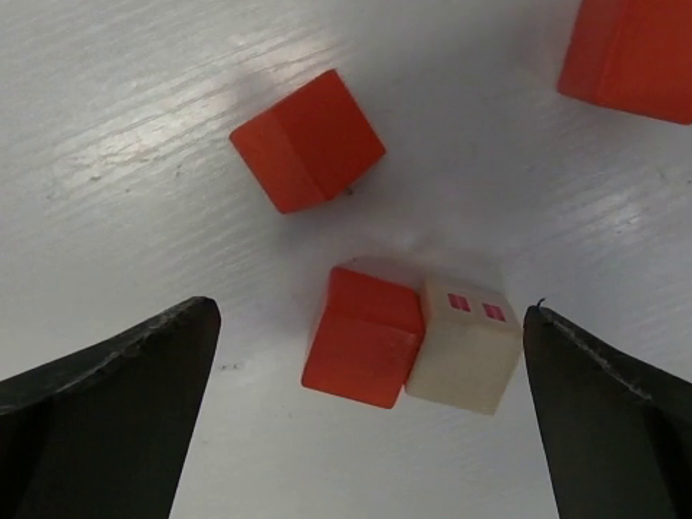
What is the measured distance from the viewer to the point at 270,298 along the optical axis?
0.193 meters

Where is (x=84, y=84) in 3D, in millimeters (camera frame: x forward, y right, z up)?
(170, -76, 51)

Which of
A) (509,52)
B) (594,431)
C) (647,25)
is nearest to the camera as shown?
(594,431)

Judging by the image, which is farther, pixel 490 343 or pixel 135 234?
pixel 135 234

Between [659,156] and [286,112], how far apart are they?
0.116m

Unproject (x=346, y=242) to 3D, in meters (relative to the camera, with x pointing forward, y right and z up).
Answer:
(0.185, 0.000, 0.006)

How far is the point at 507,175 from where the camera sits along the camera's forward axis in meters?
0.174

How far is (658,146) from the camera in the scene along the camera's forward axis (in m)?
0.169

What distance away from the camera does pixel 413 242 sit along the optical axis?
184mm

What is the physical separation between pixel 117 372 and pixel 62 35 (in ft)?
0.368

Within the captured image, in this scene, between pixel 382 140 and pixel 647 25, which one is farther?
pixel 382 140

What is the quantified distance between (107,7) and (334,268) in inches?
3.92

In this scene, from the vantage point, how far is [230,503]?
0.226 meters

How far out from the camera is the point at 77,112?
17.3 centimetres

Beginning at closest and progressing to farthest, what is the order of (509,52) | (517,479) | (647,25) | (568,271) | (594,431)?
(594,431) → (647,25) → (509,52) → (568,271) → (517,479)

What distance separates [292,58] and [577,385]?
11.8 cm

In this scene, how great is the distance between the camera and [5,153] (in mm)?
178

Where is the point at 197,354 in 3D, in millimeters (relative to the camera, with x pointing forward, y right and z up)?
(142, -36, -23)

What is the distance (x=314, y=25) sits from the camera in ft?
0.529

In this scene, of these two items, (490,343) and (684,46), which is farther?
(490,343)

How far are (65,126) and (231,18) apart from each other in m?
0.060

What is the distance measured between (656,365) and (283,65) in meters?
0.164

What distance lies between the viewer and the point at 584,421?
3.95 inches
